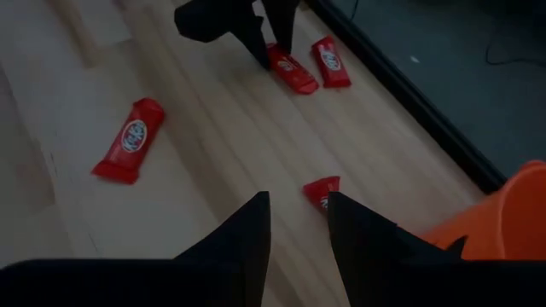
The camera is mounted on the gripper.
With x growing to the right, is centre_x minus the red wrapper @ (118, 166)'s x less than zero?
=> no
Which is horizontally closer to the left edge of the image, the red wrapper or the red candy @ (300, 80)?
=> the red wrapper
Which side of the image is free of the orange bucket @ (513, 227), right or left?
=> left
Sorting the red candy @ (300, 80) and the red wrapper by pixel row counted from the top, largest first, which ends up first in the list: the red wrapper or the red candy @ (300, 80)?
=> the red wrapper
